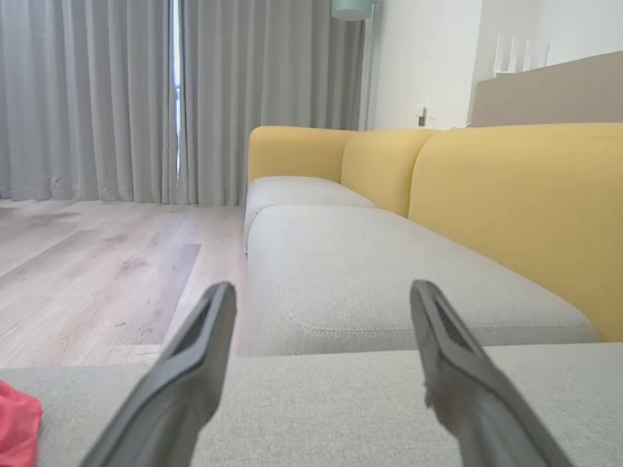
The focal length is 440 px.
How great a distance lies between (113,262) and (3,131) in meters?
2.194

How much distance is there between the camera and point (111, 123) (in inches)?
135.93

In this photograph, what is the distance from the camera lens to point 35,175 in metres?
3.424

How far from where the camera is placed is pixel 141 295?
5.276ft

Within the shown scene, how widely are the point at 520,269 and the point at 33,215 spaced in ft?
9.643

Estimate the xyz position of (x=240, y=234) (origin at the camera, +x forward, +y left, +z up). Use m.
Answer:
(2.670, 0.425, -0.007)

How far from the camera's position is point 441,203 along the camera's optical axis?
1449mm

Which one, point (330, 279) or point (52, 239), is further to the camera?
point (52, 239)

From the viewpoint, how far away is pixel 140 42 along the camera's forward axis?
3.381 m

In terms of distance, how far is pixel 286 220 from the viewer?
131.7 cm

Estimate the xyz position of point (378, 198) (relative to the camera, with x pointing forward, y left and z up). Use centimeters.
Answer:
(202.5, -31.1, 15.9)

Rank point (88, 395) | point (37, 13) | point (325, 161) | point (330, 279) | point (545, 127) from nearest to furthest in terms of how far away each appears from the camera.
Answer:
1. point (88, 395)
2. point (330, 279)
3. point (545, 127)
4. point (325, 161)
5. point (37, 13)

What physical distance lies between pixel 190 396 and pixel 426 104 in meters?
2.474

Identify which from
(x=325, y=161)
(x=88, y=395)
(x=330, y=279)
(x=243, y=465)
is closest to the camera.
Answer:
(x=243, y=465)

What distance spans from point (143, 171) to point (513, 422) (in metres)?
3.784

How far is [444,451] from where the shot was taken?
12.03 inches

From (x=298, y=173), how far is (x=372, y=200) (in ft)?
2.785

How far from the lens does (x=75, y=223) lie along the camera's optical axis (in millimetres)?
2711

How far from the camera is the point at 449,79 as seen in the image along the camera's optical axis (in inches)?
82.88

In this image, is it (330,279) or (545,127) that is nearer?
(330,279)

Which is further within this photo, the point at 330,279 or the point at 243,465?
the point at 330,279

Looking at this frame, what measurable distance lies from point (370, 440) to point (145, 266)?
70.54 inches

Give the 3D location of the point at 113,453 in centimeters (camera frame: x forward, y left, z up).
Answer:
(6.3, 2.9, -3.3)
